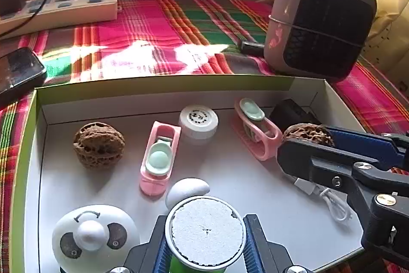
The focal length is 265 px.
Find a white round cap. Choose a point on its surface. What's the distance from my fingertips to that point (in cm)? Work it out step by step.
Where the fingertips would meet: pixel (205, 224), depth ≈ 13.1 cm
White round cap: pixel (199, 120), depth ≈ 17.6 cm
Ahead = object depth − fingertip depth = 17.6 − 13.1 = 4.5 cm
Right of the fingertips ≈ -0.4 cm
Down from the fingertips ≈ -5.8 cm
Distance = √(ahead² + right² + down²) = √(4.5² + (-0.4)² + (-5.8)²) = 7.4 cm
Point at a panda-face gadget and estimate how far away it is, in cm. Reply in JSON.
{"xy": [93, 241], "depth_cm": 10.9}
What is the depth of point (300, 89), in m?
0.22
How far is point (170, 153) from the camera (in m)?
0.15
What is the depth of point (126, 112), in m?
0.18
